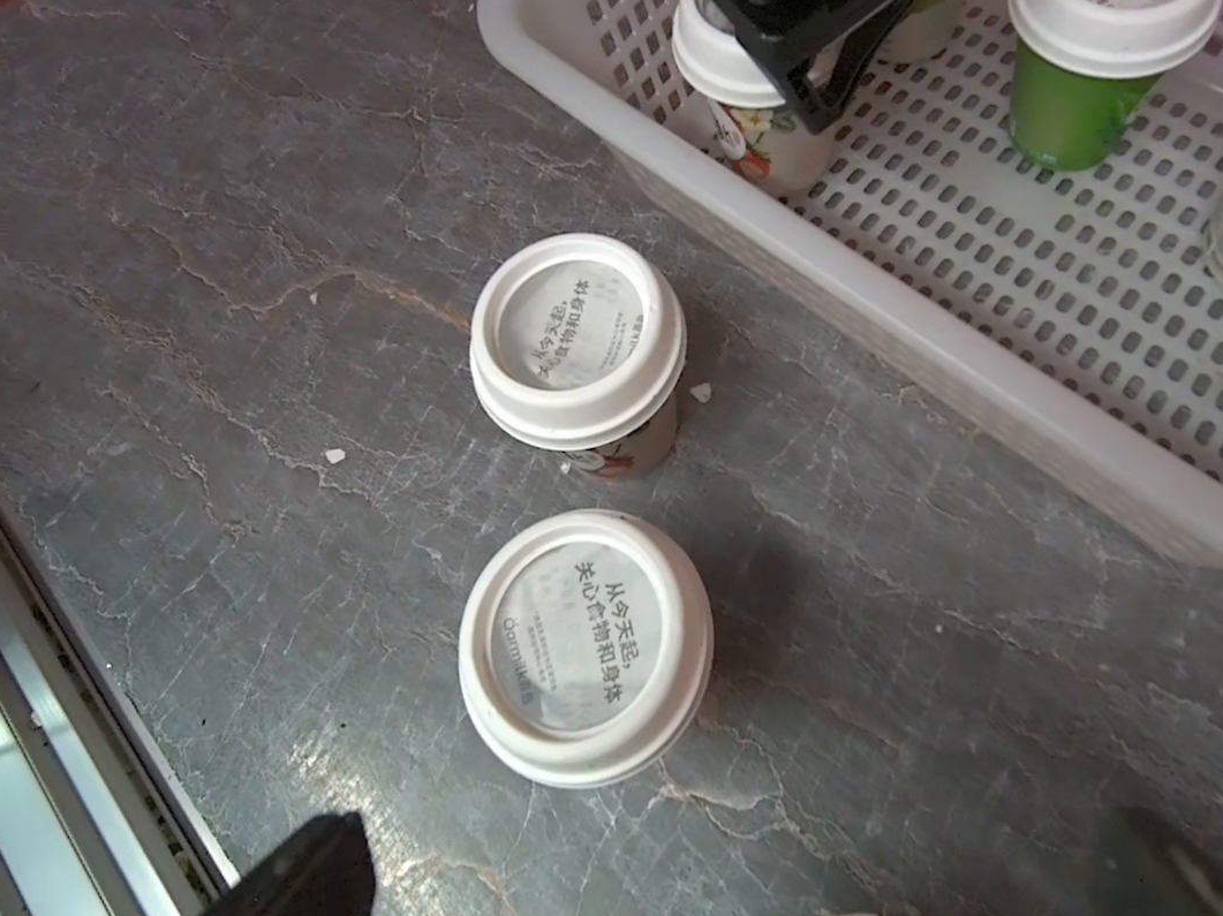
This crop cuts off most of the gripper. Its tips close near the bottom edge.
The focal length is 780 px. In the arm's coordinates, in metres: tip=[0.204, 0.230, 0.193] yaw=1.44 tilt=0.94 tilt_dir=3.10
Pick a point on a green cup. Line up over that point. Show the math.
Green cup: pixel (1073, 112)
Going straight down, the gripper lands at: (784, 848)
Error right in the picture ≈ 0.121 m
Error up in the picture ≈ 0.242 m
Picture right, in the arm's axes = (cos(yaw), sin(yaw)) = (cos(1.44), sin(1.44)) = (0.130, 0.991)
Picture up, in the arm's axes = (-sin(yaw), cos(yaw)) = (-0.991, 0.130)
Move = error right · picture right + error up · picture up = 0.121 · (0.130, 0.991) + 0.242 · (-0.991, 0.130) = (-0.224, 0.151) m
Target = tip + move = (0.204, 0.230) + (-0.224, 0.151) = (-0.020, 0.381) m
Distance to move = √((-0.224)² + 0.151²) = 0.270 m
Lined up before moving (within 0.02 m)? 0.270 ≥ 0.02, so no
